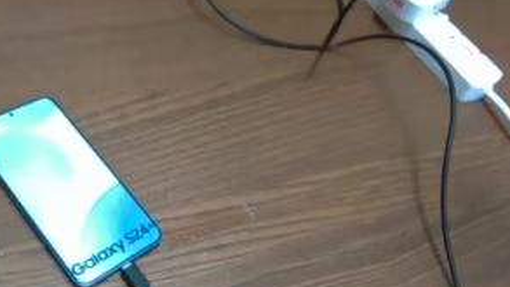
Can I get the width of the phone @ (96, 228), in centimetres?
My estimate is 7.1 centimetres.

